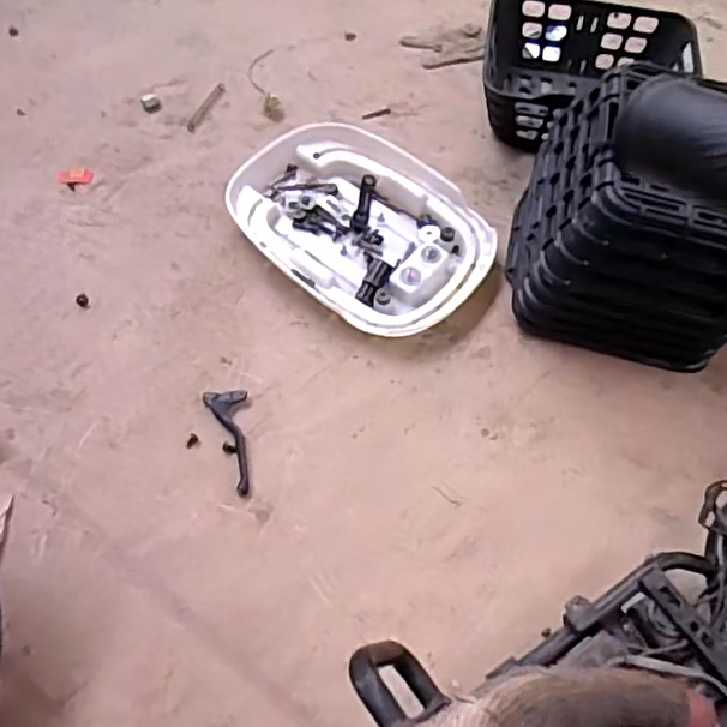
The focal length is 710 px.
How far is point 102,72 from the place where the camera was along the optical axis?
122.4cm

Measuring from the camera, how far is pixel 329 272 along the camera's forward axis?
96.2 centimetres

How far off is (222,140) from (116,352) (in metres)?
0.411

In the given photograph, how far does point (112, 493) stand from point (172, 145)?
0.585 m

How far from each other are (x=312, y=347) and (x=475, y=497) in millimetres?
282

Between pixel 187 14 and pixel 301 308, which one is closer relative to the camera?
pixel 301 308

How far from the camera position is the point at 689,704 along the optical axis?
0.549ft

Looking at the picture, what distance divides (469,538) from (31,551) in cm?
47.8

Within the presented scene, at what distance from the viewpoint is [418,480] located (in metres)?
0.834

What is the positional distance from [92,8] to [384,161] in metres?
0.699

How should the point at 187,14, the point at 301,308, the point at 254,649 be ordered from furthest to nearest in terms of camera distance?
the point at 187,14 > the point at 301,308 > the point at 254,649

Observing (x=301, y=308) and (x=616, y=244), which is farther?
(x=301, y=308)

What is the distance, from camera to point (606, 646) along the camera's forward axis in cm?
68.5

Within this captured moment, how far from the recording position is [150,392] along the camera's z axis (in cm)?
88.2

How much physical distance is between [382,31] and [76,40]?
0.556 meters

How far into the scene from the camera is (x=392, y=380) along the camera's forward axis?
35.65 inches

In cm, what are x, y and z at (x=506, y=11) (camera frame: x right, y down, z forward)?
(24.4, -59.9, 120.4)

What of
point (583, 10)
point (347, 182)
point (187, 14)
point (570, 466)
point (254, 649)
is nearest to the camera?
point (254, 649)

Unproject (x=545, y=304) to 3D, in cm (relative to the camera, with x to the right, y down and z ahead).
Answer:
(22.8, -7.5, 88.9)

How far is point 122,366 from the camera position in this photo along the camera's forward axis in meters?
0.902

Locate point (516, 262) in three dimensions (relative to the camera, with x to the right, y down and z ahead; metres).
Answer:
(0.217, -0.144, 1.006)

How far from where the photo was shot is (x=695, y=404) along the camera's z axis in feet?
3.001
